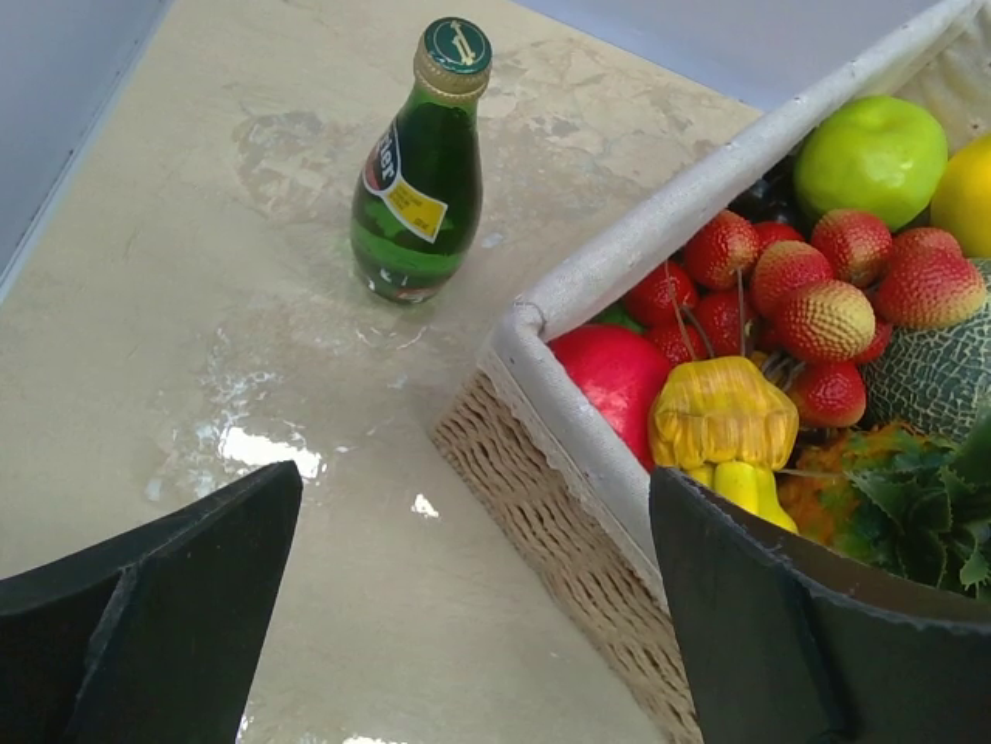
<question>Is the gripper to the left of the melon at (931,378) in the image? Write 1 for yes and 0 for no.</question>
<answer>1</answer>
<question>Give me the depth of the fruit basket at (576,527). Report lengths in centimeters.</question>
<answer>25.6 cm</answer>
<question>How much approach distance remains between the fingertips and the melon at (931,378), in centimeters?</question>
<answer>11.6 cm</answer>
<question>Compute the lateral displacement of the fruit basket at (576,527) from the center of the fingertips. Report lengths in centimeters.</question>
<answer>Right: 3.9 cm</answer>
